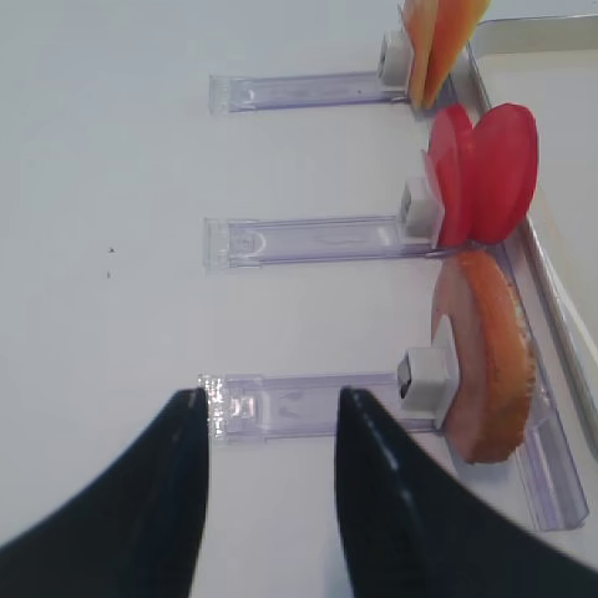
Distance of the slice near (488,411) from the gripper fingertips?
(A) 15.2cm
(B) 9.8cm
Answer:
A
